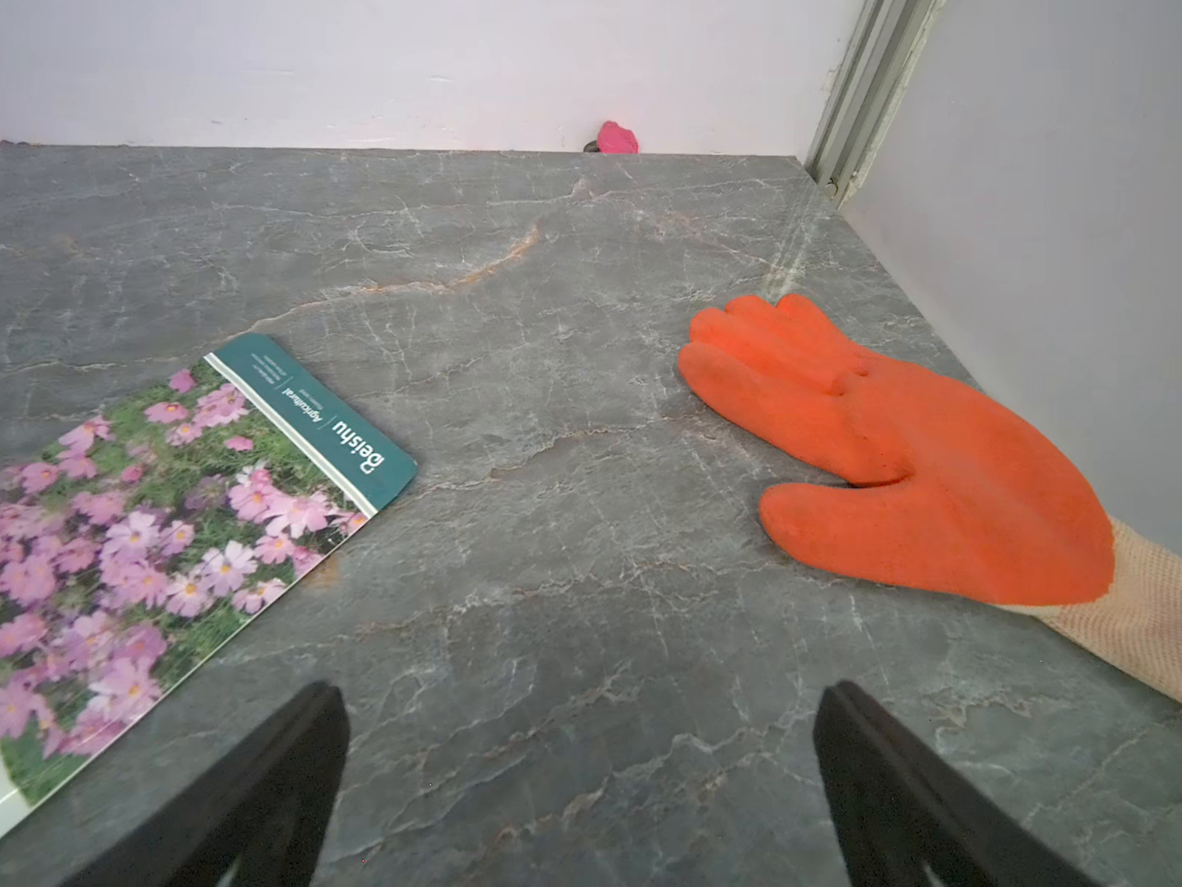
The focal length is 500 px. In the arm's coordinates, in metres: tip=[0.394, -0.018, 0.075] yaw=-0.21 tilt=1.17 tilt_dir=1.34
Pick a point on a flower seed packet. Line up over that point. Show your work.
Flower seed packet: pixel (57, 596)
Where the gripper would land: (565, 771)
Gap right in the image: about -0.159 m
Gap up in the image: about 0.039 m
Image right, in the arm's axes = (cos(yaw), sin(yaw)) = (cos(-0.21), sin(-0.21)) = (0.978, -0.208)
Image up, in the arm's axes = (-sin(yaw), cos(yaw)) = (0.208, 0.978)
Move = gap right * image right + gap up * image up = -0.159 * (0.978, -0.208) + 0.039 * (0.208, 0.978) = (-0.147, 0.071) m
Target = tip + move = (0.394, -0.018) + (-0.147, 0.071) = (0.247, 0.053) m
Length of the move = sqrt((-0.147)^2 + 0.071^2) = 0.163 m
Already lined up (within 0.02 m)? 0.163 >= 0.02, so no
